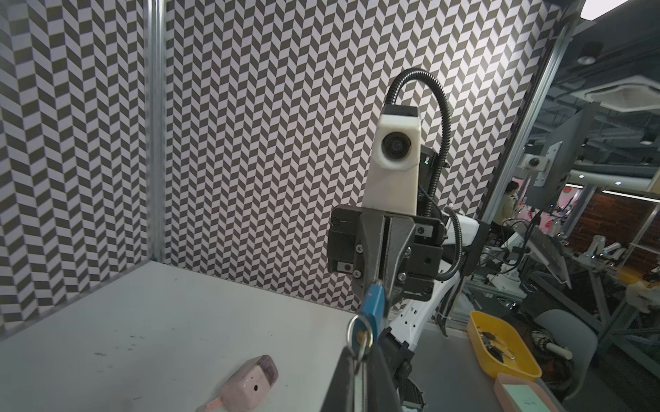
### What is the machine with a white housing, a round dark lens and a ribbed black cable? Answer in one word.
Robot

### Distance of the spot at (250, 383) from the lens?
41.1 centimeters

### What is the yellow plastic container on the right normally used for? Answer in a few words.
Holding or storing small items

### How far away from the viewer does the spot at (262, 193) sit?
73.4 centimeters

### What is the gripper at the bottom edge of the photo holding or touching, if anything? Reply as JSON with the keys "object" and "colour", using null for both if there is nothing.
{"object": "metal ring", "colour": "silver"}

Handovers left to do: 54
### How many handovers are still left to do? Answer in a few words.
54 handovers

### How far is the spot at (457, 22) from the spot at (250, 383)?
89.2 centimeters

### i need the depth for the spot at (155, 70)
60.5 centimeters

